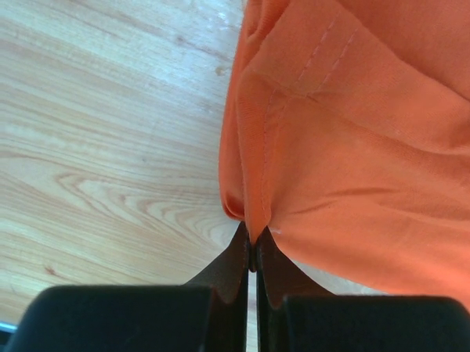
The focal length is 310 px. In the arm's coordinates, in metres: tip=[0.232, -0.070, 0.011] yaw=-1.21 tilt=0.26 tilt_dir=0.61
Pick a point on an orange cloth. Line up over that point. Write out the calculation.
Orange cloth: at (361, 137)
Going straight down, the gripper lands at: (254, 225)
Gap right in the picture ≈ 0.042 m
Gap up in the picture ≈ 0.050 m
Picture right, in the arm's axes = (cos(yaw), sin(yaw)) = (cos(-1.21), sin(-1.21)) = (0.353, -0.936)
Picture up, in the arm's axes = (-sin(yaw), cos(yaw)) = (0.936, 0.353)
Move = gap right * picture right + gap up * picture up = 0.042 * (0.353, -0.936) + 0.050 * (0.936, 0.353) = (0.062, -0.022) m
Target = tip + move = (0.232, -0.070) + (0.062, -0.022) = (0.294, -0.092) m
Distance to move = sqrt(0.062^2 + (-0.022)^2) = 0.066 m
Lined up already (within 0.02 m)? 0.066 >= 0.02, so no
